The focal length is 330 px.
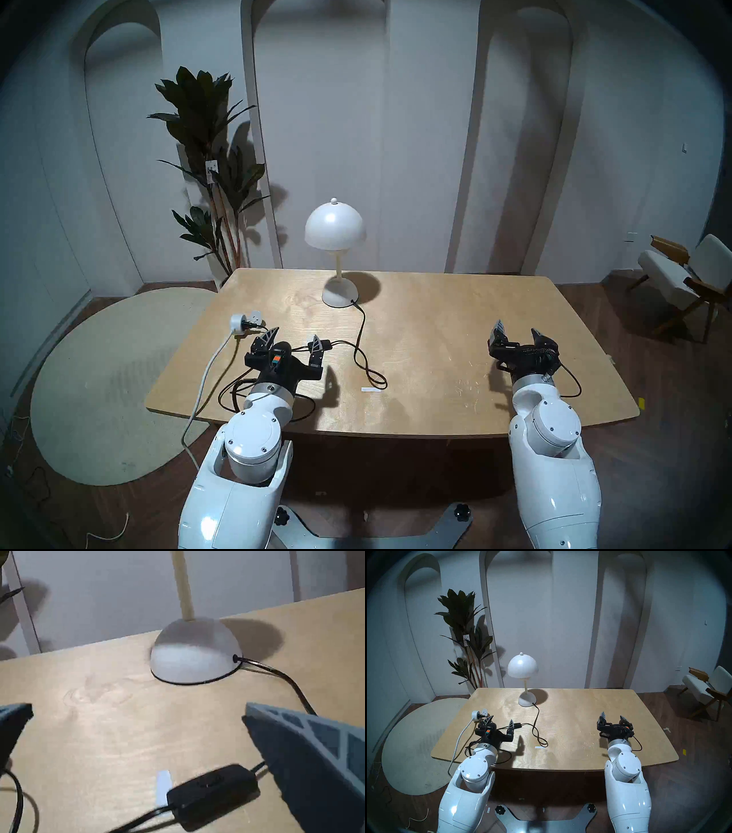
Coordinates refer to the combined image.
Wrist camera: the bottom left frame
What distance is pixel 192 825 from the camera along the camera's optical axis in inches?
9.01

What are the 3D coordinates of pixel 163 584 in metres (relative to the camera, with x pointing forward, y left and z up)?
(1.616, 0.084, 0.539)

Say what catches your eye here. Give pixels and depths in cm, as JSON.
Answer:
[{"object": "small black inline switch", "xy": [213, 796], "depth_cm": 22.5}]

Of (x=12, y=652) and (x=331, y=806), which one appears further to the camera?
(x=12, y=652)

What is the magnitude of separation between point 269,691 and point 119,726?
0.158 m

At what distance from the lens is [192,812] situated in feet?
0.724

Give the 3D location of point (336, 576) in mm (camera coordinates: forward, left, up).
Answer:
(1847, -916, 650)

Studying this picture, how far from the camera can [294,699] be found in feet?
1.096

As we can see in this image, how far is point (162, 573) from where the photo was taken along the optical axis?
5.209 feet

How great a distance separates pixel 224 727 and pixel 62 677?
26.3 centimetres

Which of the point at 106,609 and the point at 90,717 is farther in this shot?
the point at 106,609

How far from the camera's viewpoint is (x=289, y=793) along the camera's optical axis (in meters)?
0.098

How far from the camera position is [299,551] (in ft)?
5.666

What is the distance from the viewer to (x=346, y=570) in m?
1.848

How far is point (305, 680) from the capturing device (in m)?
0.359

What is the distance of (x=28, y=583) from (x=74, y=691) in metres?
1.328

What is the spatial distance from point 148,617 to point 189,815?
1.540 meters
